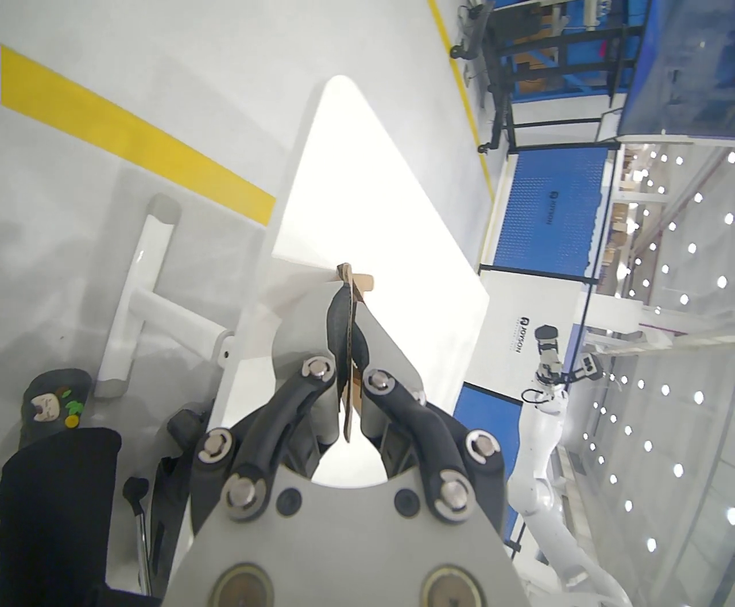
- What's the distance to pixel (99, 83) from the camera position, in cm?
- 50.0 cm.
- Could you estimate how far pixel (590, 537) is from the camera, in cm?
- 449.3 cm.
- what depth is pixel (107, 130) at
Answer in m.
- 0.535 m.
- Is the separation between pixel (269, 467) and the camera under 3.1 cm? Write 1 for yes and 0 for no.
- 0
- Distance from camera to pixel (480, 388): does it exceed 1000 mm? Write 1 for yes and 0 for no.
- 1
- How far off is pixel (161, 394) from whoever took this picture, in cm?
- 72.4 cm.
